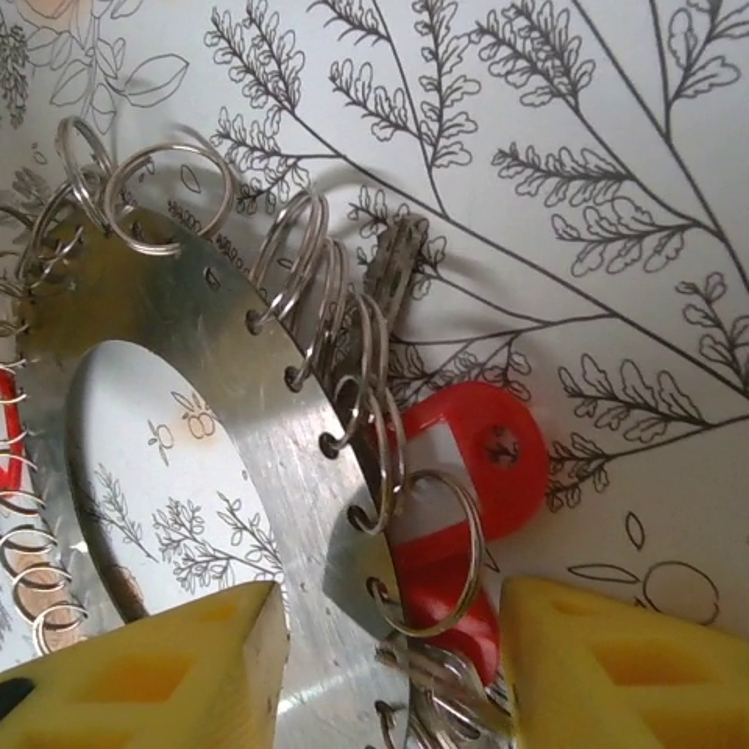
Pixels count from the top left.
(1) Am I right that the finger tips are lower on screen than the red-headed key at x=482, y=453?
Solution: Yes
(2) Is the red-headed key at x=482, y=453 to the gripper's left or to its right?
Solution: Right
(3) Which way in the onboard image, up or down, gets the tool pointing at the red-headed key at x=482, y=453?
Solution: Up
